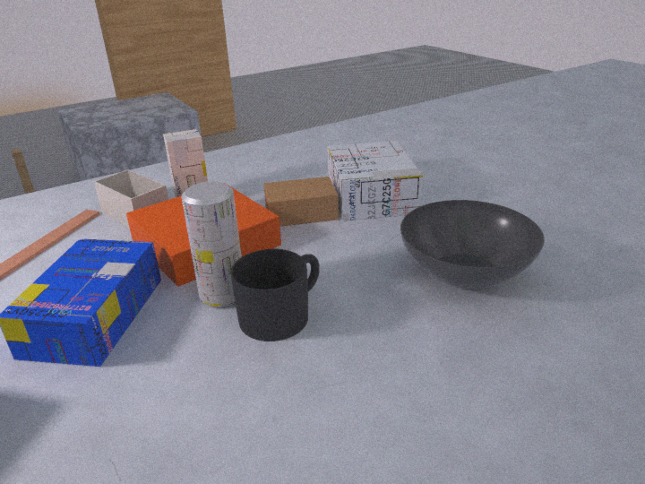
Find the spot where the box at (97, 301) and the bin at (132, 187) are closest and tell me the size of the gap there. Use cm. 11.3 cm.
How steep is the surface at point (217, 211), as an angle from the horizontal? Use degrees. 90°.
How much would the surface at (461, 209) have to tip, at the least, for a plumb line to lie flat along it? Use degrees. 21°.
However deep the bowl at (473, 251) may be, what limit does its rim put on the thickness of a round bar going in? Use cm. 15.8 cm.
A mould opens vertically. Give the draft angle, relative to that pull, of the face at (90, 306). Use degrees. 90°.
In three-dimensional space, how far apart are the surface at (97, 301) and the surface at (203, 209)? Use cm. 13.7 cm.
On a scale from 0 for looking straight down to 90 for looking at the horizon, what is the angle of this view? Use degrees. 60°.
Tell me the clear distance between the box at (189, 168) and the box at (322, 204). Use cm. 8.3 cm.
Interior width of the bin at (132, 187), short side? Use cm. 5.3 cm.
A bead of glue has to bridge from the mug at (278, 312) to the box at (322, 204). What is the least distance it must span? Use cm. 16.8 cm.
